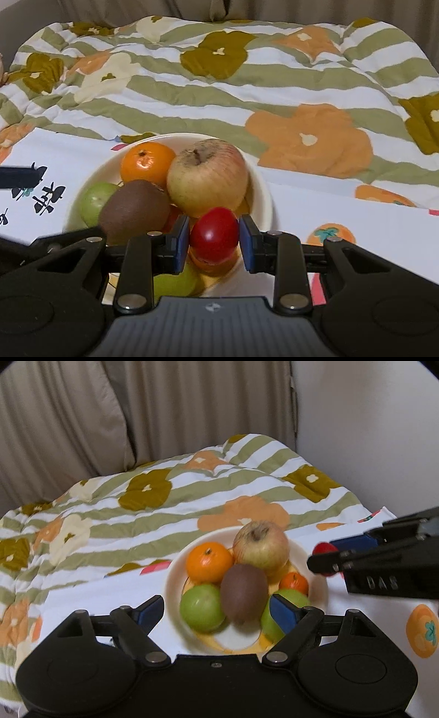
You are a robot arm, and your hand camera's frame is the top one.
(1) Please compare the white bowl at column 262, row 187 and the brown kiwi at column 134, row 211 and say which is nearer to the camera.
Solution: brown kiwi
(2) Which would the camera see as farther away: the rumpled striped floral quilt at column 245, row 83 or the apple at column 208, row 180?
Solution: rumpled striped floral quilt
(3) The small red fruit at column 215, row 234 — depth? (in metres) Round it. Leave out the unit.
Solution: 0.13
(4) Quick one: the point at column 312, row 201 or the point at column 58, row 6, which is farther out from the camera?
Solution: point at column 58, row 6
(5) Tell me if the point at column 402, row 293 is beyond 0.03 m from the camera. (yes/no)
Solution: Yes.
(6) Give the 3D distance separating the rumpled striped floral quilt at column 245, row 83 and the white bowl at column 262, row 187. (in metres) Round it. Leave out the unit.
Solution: 0.55
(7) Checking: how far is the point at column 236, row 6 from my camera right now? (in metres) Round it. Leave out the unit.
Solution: 1.01
